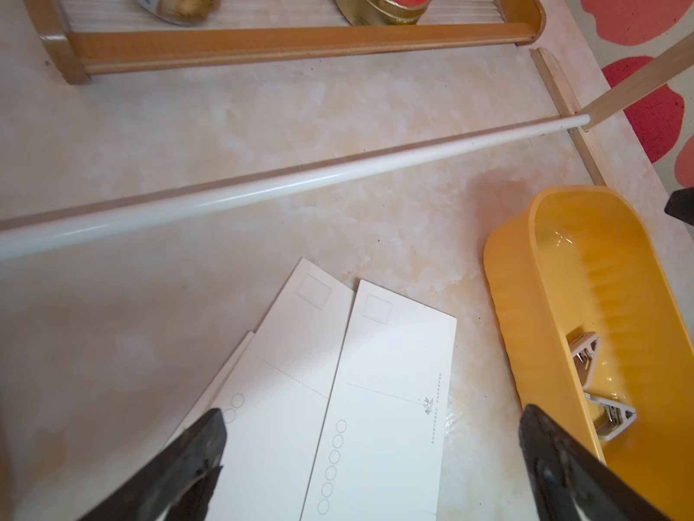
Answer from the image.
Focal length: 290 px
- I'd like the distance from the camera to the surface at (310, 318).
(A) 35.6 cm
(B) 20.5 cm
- (B)
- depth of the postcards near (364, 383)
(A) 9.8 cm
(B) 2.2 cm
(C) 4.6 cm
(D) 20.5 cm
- (D)
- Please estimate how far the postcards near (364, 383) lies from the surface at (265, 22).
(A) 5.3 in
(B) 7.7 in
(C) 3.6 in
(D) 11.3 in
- (D)
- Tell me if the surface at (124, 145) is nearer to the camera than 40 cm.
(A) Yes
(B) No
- (A)
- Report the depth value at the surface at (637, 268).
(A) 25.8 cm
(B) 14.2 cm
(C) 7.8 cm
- (A)
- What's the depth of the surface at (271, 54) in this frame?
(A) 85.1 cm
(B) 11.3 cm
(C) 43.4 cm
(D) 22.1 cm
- (D)
